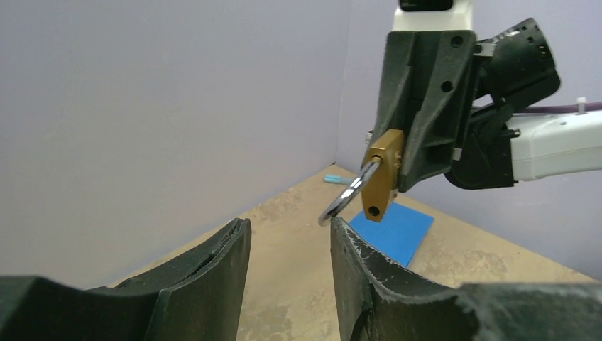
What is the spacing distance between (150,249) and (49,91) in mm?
334

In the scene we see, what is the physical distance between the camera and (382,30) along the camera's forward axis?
2.520 ft

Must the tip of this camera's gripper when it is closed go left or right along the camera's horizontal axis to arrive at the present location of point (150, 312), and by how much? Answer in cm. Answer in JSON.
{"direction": "left", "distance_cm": 1.9}

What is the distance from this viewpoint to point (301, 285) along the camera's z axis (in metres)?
0.580

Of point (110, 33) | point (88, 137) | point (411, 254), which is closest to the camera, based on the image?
point (110, 33)

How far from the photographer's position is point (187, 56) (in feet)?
1.720

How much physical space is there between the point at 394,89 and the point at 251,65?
47.9 centimetres

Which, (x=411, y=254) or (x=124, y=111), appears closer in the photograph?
(x=124, y=111)

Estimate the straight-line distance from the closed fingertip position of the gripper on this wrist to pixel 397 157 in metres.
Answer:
0.078

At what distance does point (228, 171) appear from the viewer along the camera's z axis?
0.693m

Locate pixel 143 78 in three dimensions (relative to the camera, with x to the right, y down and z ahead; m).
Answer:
(-0.260, -0.152, 0.484)

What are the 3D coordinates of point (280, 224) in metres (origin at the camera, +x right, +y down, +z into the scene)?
(-0.059, 0.122, 0.730)

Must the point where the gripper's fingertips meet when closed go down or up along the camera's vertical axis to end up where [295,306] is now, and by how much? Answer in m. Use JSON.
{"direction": "down", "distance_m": 0.210}

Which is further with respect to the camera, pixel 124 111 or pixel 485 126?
pixel 124 111

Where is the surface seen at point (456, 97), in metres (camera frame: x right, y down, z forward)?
(0.108, -0.054, 0.217)

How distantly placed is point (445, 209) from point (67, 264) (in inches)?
32.87

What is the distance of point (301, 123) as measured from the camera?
32.51 inches

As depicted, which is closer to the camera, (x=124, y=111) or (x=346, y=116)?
(x=124, y=111)

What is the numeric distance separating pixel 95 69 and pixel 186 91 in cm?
14.4

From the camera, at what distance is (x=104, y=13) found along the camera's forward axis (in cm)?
41.5

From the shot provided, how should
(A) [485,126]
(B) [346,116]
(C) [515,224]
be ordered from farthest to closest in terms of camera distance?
(B) [346,116] → (C) [515,224] → (A) [485,126]

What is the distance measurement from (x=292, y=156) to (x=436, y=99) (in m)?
0.655

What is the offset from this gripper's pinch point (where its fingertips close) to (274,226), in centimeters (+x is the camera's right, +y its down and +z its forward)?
(-6.6, 10.0, 57.8)

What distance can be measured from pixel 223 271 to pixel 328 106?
2.715 feet

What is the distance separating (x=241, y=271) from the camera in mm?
124

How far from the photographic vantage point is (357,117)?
2.999ft

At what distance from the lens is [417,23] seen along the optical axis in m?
0.234
